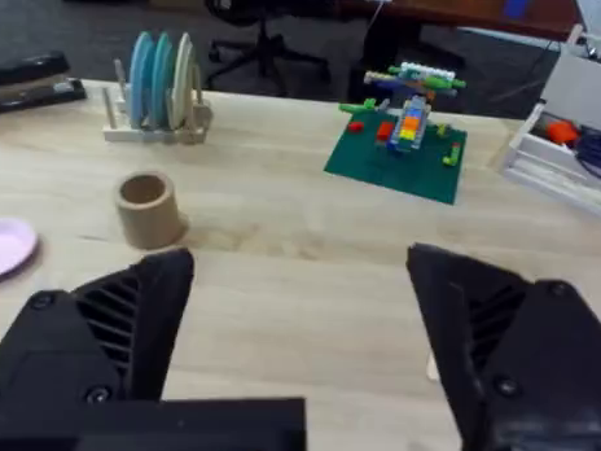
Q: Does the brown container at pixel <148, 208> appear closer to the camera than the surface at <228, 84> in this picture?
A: yes
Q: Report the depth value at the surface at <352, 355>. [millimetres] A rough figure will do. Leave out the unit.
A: 414
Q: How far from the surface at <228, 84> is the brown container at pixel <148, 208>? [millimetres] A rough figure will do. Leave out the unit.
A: 2060
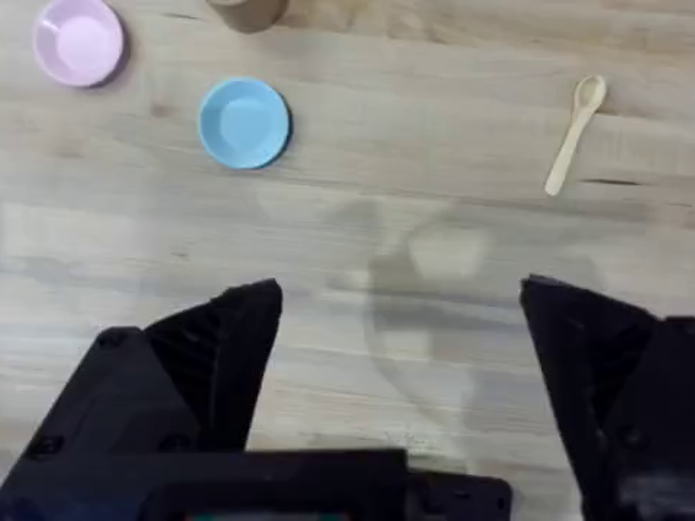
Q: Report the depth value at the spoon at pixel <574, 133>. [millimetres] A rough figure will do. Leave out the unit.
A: 443
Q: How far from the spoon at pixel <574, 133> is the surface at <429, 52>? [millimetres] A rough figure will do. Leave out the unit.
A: 145
